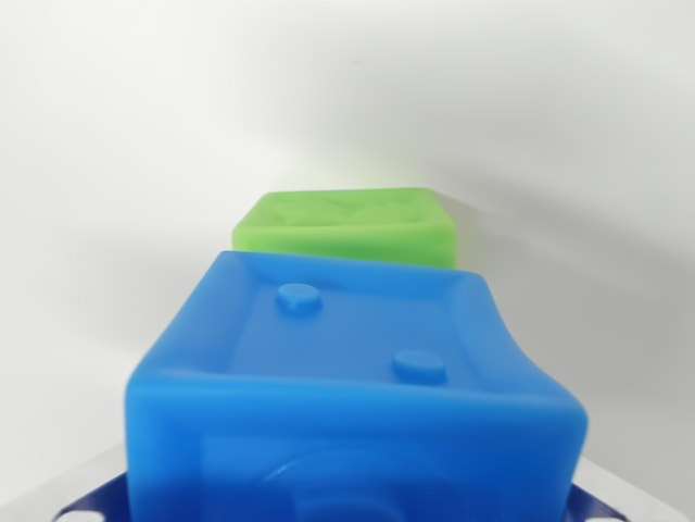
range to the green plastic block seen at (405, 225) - 130 millimetres.
